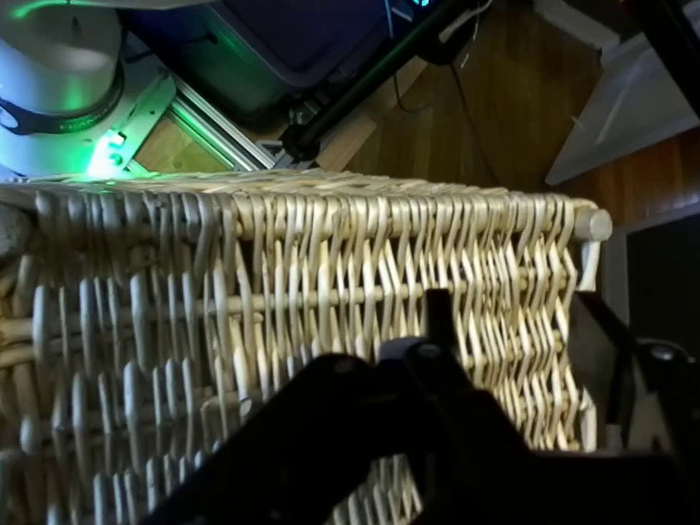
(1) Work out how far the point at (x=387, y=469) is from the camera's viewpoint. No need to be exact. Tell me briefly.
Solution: About 0.28 m.
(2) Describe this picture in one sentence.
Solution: Dark gripper parts are in front of a pale wicker basket, with a green-lit white device, a dark bin and a wooden floor behind it.
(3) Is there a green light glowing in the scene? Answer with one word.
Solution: Yes
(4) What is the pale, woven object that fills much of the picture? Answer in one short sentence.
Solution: It is a wicker basket.
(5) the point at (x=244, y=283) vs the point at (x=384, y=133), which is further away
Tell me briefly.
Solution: The point at (x=384, y=133) is further.
